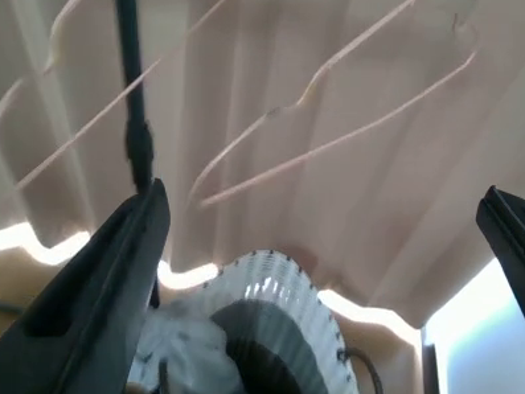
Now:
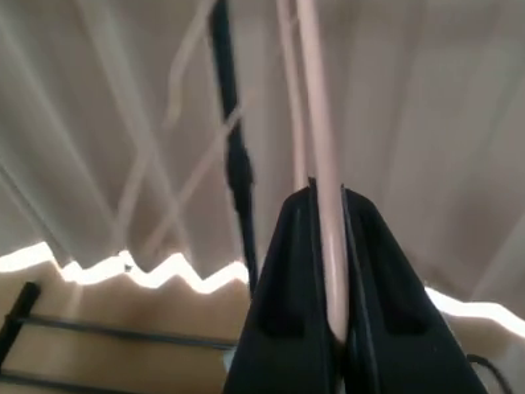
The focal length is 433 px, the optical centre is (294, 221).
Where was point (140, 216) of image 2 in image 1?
[44, 187]
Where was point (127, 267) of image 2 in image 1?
[26, 240]
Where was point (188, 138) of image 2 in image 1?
[102, 111]
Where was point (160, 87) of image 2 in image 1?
[77, 55]
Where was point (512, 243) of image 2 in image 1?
[408, 256]
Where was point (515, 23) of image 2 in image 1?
[421, 51]
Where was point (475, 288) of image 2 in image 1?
[373, 295]
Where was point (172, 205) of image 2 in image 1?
[80, 180]
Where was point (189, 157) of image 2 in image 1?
[102, 132]
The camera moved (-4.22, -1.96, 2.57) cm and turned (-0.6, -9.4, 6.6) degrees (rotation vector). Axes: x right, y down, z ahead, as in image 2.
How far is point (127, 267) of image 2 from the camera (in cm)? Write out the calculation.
In image 1: (26, 240)
Lens distortion: small
Corrected for the turn = (26, 240) rotated by (0.6, 9.4, -6.6) degrees = (119, 258)
Shift in y = 258 - 267 = -9 px, too small to triangulate
Depth ≈ 120.8 cm
